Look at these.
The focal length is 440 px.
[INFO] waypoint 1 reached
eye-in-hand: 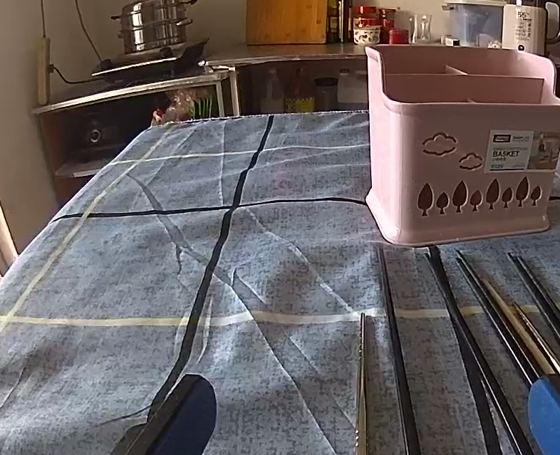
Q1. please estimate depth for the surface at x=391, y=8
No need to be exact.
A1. approximately 1.5 m

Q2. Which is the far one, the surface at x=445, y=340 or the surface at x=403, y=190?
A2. the surface at x=403, y=190

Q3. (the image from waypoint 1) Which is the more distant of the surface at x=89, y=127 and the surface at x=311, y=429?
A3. the surface at x=89, y=127

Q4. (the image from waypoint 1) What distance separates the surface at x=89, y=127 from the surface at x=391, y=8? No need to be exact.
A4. approximately 1.2 m

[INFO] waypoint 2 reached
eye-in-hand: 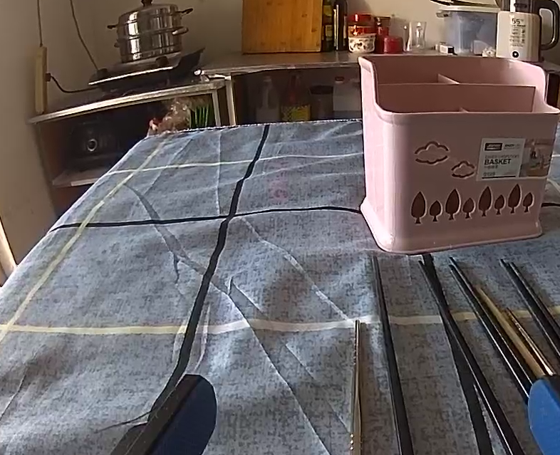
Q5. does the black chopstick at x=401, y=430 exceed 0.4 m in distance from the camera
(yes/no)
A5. no

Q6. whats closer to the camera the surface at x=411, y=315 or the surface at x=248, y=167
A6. the surface at x=411, y=315

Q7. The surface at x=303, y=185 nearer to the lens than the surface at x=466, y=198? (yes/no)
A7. no

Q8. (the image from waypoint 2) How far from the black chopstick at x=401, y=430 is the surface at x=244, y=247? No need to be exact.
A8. approximately 0.2 m

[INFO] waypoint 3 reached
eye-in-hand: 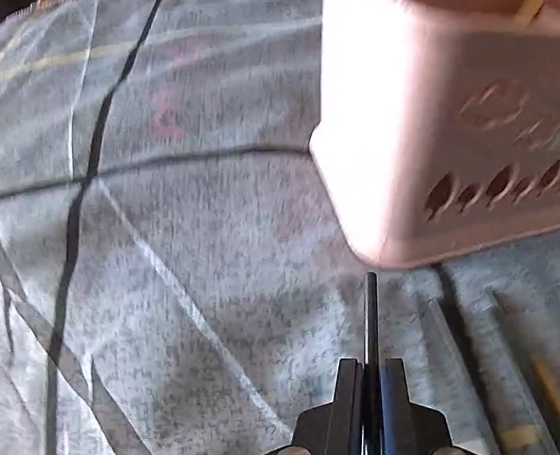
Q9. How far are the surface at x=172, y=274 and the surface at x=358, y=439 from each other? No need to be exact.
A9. approximately 0.1 m

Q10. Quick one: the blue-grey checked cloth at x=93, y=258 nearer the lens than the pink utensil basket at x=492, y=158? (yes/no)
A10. no

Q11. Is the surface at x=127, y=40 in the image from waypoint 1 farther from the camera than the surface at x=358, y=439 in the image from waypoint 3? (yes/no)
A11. yes

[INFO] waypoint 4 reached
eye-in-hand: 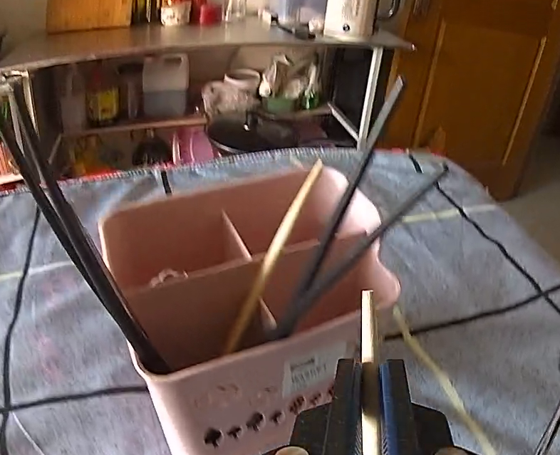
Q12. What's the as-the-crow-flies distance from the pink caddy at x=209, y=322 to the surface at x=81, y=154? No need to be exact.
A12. approximately 1.4 m

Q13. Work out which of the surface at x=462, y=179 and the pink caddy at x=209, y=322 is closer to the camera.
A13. the pink caddy at x=209, y=322

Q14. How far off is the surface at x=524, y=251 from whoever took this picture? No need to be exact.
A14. approximately 0.4 m

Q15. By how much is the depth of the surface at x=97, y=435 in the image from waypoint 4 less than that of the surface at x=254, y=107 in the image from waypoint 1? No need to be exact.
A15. 1.4 m

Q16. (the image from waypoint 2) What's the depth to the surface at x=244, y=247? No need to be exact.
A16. approximately 0.4 m

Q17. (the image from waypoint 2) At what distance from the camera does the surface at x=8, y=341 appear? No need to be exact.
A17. approximately 0.3 m

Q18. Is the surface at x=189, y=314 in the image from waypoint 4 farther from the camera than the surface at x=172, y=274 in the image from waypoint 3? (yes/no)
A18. yes

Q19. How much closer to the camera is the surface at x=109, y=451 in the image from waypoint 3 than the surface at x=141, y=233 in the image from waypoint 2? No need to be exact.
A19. 0.3 m

